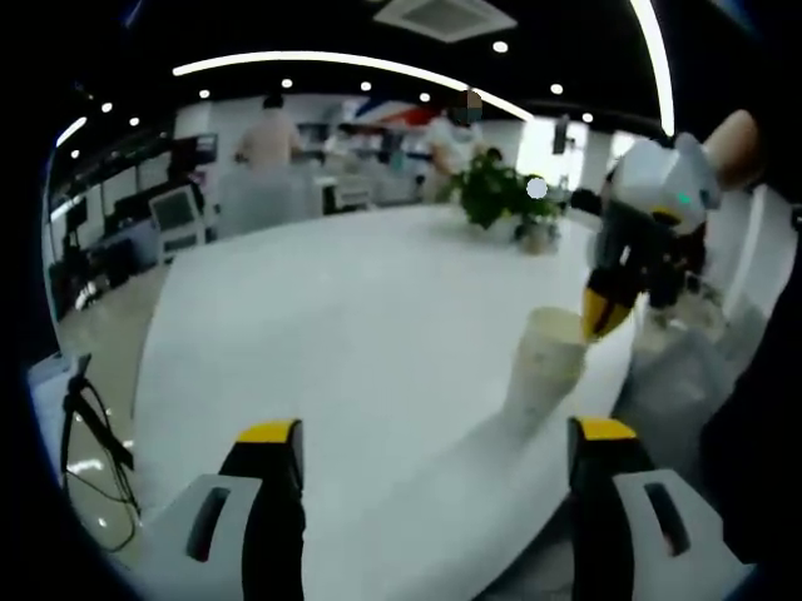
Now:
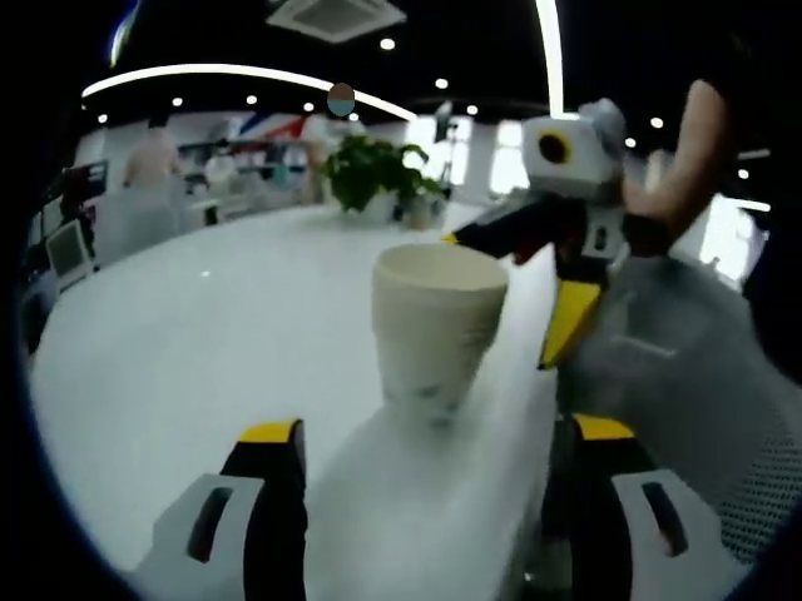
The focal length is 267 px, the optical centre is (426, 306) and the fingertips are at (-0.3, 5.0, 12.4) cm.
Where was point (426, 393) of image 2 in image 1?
[529, 414]
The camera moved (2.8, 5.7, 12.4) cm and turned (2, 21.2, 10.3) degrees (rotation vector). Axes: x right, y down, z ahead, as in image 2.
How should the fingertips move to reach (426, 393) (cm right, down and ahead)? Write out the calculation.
Same point in image 1: (529, 414)
Lens distortion: too large to triangulate
Estimated depth ≈ 13.9 cm
Right of the camera ≈ 0.0 cm
Down from the camera ≈ 4.7 cm
From the fingertips = (right, down, depth) - fingertips = (0.0, 4.7, 13.9) - (-0.3, 5.0, 12.4) = (0.3, -0.3, 1.5) cm
Would the fingertips close on that exact spot? maybe
